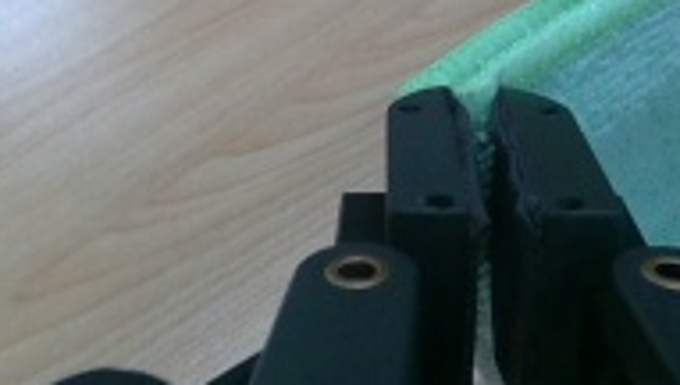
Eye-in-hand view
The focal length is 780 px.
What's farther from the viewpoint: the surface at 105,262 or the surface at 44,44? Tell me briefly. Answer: The surface at 44,44 is the farther one.
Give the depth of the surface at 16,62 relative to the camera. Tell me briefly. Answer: Looks like 246 mm.
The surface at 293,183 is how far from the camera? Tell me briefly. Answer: Roughly 218 mm from the viewpoint.
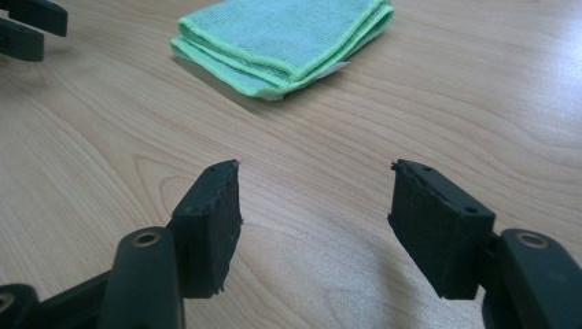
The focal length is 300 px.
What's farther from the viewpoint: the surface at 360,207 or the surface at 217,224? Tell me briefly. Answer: The surface at 360,207 is the farther one.
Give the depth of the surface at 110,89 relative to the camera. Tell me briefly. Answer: Looks like 222 mm.
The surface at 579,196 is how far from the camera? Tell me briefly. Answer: Roughly 124 mm from the viewpoint.
